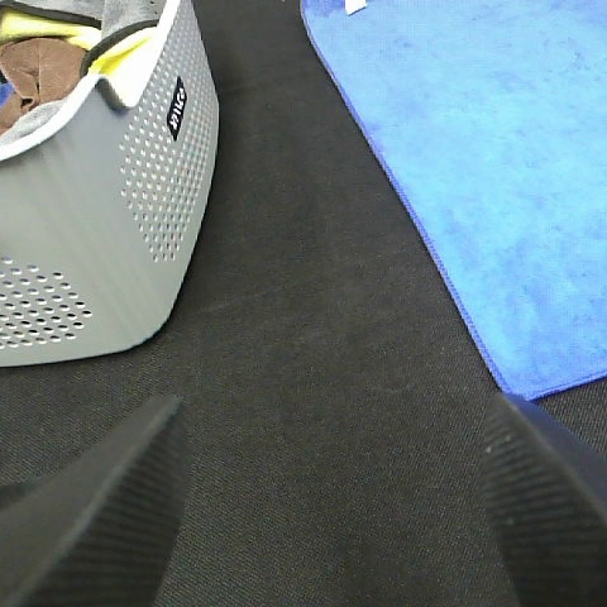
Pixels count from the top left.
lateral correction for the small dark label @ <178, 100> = left
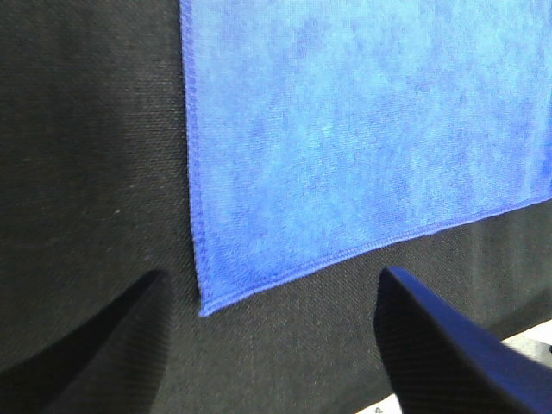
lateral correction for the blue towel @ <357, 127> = right
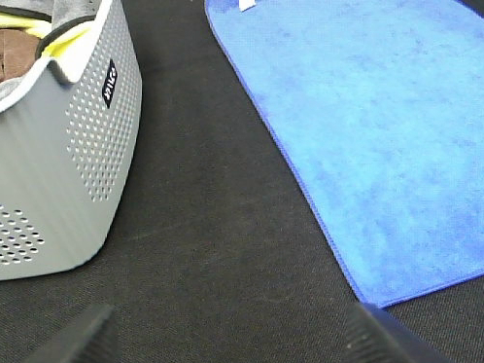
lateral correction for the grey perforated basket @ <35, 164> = left
